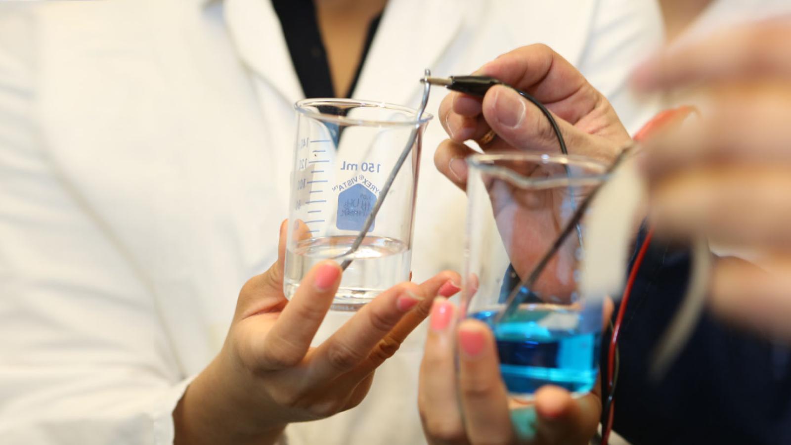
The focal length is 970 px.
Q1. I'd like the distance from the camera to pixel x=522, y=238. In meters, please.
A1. 0.355 m

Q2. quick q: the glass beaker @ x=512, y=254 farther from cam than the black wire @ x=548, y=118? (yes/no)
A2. no

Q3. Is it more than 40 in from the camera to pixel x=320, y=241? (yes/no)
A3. no

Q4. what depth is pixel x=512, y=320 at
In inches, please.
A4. 13.6 in

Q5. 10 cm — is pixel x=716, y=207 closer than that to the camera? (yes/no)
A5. no

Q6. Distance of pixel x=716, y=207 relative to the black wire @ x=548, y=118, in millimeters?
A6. 118 mm

